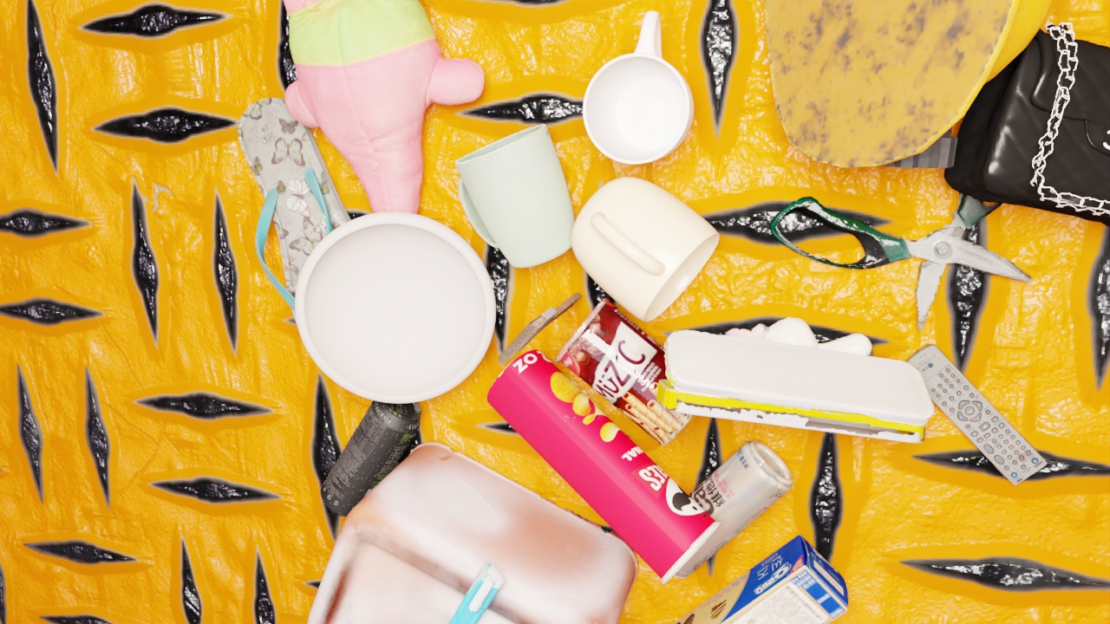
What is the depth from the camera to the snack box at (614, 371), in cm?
69.4
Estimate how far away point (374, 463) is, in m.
0.77
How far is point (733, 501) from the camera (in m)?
0.68
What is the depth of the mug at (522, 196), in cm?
69.4
